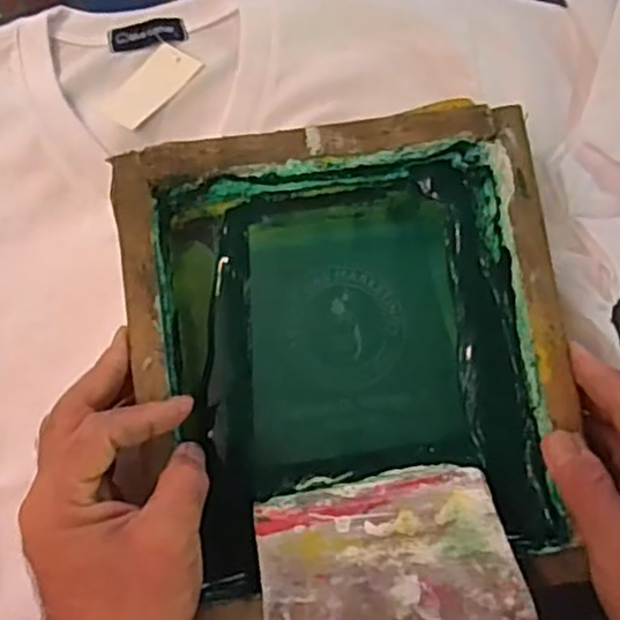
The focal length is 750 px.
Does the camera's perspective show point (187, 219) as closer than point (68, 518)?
No

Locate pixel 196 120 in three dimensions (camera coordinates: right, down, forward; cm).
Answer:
(-7.6, -12.7, 49.2)

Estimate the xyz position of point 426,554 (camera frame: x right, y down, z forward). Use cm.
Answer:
(5.8, 12.2, 38.2)

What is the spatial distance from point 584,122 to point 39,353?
0.382 metres

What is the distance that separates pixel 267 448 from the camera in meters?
0.434

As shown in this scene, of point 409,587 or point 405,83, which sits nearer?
point 409,587

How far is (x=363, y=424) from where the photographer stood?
1.439ft

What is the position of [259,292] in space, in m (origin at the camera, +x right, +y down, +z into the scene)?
(-0.031, -0.011, 0.448)

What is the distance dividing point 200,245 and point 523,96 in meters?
0.240

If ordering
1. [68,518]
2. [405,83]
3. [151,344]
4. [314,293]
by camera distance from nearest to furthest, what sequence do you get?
[68,518]
[151,344]
[314,293]
[405,83]

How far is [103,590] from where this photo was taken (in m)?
0.344

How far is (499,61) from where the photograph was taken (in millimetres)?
505

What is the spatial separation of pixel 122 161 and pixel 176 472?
0.176 meters

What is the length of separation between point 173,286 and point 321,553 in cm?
17.5

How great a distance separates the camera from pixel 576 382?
41.5 centimetres

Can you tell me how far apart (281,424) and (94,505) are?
0.123m

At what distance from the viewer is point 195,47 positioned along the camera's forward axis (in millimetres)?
504

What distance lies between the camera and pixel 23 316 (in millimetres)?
462

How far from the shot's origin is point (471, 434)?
43.7 cm

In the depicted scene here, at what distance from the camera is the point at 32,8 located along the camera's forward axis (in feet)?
1.692

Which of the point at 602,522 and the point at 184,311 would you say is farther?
the point at 184,311

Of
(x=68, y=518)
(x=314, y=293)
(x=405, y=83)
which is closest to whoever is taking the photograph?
(x=68, y=518)

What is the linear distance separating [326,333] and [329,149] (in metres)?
0.108
